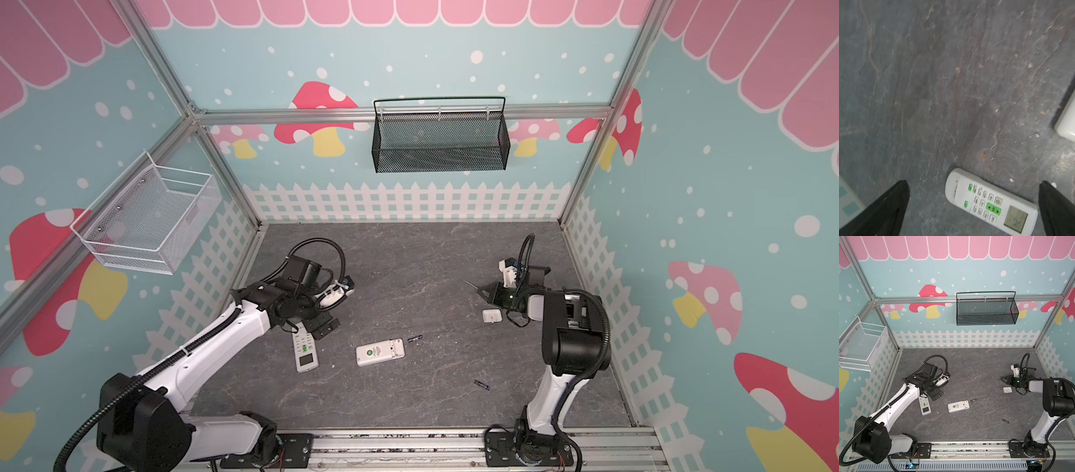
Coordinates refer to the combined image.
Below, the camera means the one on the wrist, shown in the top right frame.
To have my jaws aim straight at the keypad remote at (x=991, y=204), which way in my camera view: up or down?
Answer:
down
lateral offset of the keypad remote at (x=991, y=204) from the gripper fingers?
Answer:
0.032m right
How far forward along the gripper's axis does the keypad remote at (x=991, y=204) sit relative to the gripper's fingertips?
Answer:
0.065m
